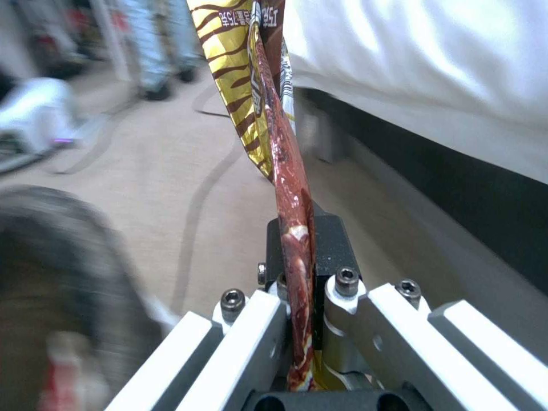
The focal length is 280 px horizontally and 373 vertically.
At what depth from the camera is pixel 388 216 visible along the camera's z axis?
0.789 metres

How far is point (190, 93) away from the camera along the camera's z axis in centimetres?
179.7

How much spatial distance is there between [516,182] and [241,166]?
88.9 centimetres

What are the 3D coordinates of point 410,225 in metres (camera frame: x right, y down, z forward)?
(0.373, 0.045, 0.751)

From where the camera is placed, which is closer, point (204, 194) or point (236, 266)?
point (236, 266)

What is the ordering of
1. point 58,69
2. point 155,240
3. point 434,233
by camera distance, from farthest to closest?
point 58,69 → point 155,240 → point 434,233

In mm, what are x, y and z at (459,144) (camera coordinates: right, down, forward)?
(247, -60, 365)

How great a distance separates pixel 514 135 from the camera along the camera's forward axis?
0.964 feet

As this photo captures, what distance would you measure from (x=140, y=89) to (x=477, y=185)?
7.079ft

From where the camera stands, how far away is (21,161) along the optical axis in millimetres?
1484

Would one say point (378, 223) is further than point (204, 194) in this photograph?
No

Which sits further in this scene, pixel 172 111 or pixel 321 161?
pixel 172 111

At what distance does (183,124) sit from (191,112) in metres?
0.111

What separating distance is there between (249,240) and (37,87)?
1.519 meters

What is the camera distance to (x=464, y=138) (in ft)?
1.166

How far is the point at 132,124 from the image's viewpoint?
1623 millimetres

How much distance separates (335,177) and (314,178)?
73mm

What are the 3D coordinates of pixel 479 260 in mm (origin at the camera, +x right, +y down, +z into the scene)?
(392, 82, 523)

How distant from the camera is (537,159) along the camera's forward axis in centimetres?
28.0

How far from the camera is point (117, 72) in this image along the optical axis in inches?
96.43

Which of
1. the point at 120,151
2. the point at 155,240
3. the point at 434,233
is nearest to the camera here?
the point at 434,233

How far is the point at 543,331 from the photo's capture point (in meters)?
0.411

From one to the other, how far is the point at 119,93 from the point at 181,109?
2.520ft
